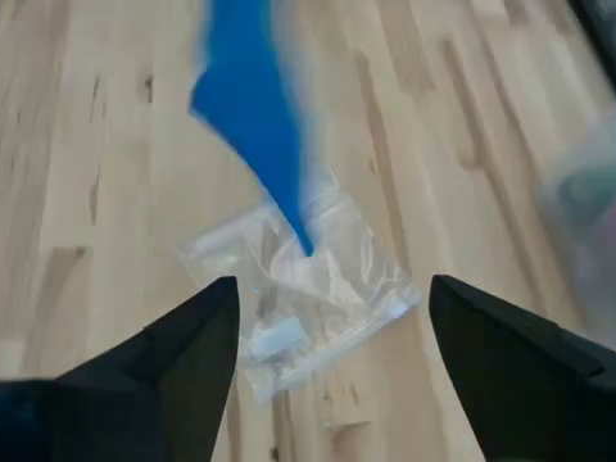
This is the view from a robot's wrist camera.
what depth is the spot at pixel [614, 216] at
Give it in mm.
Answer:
~355 mm.
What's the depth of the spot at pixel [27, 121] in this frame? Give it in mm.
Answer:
~383 mm.
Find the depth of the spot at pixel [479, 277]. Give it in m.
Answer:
~0.388 m.
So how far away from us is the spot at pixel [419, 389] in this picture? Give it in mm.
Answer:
~340 mm.
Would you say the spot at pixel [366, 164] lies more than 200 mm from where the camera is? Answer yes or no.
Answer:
Yes.
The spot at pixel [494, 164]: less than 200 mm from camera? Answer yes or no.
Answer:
No.
